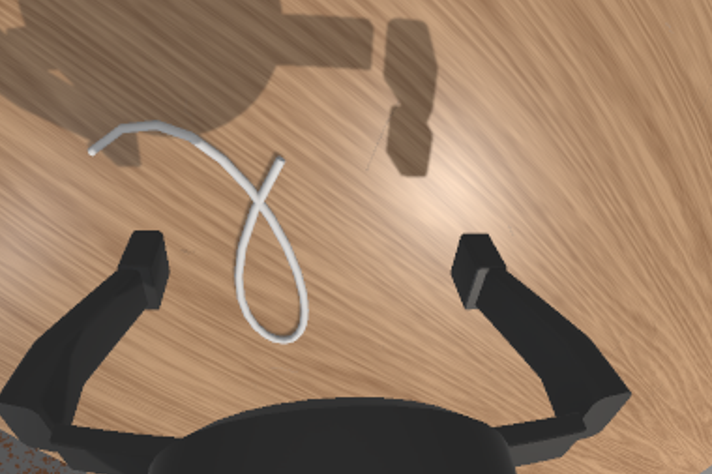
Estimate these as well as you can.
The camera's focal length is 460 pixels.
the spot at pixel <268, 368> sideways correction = 0.02 m to the left.
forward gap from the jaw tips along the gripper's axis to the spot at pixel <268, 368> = 0.04 m.
